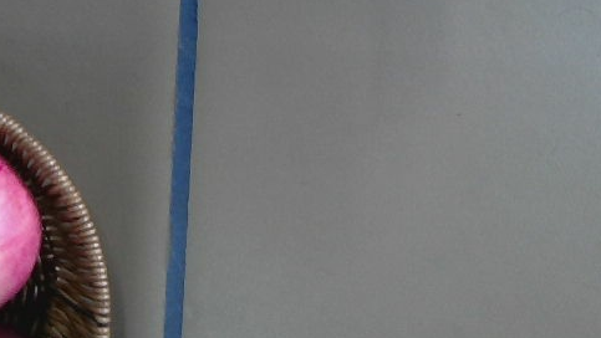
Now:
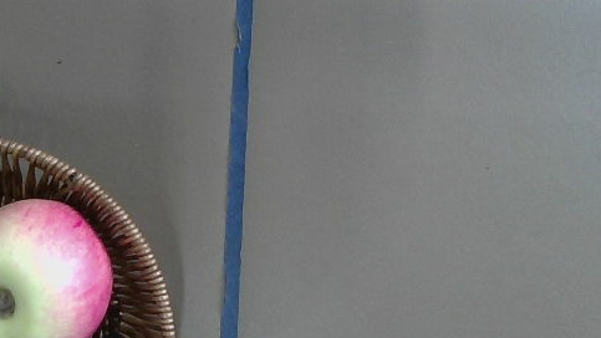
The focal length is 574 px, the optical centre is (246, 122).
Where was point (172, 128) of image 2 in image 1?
[113, 66]
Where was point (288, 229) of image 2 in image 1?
[240, 178]
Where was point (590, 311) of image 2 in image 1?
[564, 268]
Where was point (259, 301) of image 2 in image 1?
[209, 255]
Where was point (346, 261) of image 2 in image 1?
[304, 213]
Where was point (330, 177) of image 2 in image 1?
[288, 122]
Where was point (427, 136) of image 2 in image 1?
[395, 78]
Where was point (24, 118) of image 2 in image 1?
out of view
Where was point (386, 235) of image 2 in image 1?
[347, 185]
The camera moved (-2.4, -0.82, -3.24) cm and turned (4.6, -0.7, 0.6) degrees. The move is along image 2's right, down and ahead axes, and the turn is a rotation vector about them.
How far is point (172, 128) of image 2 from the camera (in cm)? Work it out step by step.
Same point in image 1: (113, 66)
Lens distortion: small
With the camera's turn undone = (113, 66) rotated by (-4.6, 0.7, -0.6) degrees = (121, 114)
Shift in x = 121 - 172 = -51 px
Pixels from centre = 121 - 246 = -125 px
Depth = (focal length * move right - pixels from centre * move ahead) / shift = (574 * (-2.4) - (-125) * (-3.24)) / (-51) = (-1377.6 - 405) / (-51) = -1782.6 / (-51) = 35.0 cm
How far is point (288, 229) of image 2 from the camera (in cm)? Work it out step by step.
Same point in image 1: (240, 178)
Lens distortion: small
With the camera's turn undone = (240, 178) rotated by (-4.6, 0.7, -0.6) degrees = (248, 225)
Shift in x = 248 - 288 = -40 px
Pixels from centre = 248 - 246 = 2 px
Depth = (focal length * move right - pixels from centre * move ahead) / shift = (574 * (-2.4) - 2 * (-3.24)) / (-40) = (-1377.6 - (-6.48)) / (-40) = -1371.12 / (-40) = 34.3 cm
